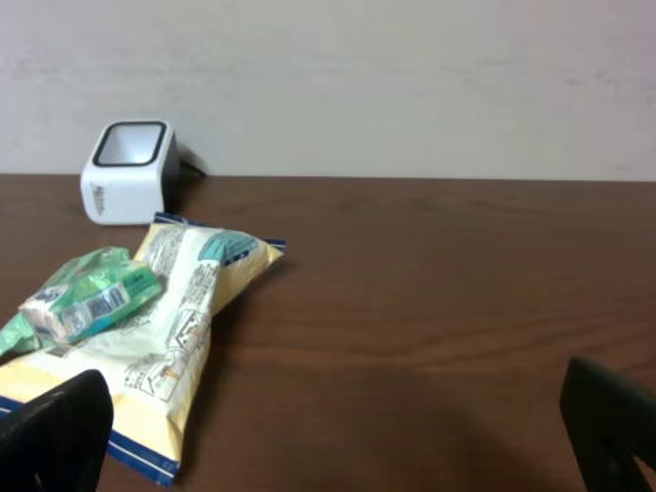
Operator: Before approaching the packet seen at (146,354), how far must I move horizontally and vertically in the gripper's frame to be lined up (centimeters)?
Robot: Left 11.1 centimeters, then down 10.2 centimeters.
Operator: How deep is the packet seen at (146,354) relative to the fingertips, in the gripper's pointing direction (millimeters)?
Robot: 145 millimeters.
